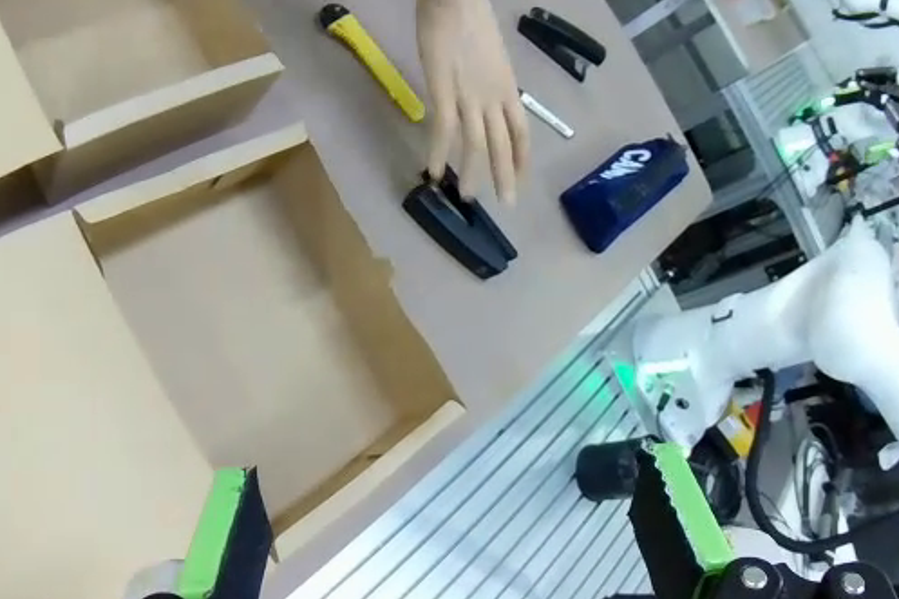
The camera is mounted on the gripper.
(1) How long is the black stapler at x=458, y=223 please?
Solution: 0.115 m
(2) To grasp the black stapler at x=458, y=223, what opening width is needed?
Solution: 0.052 m
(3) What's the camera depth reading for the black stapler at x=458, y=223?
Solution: 0.603 m
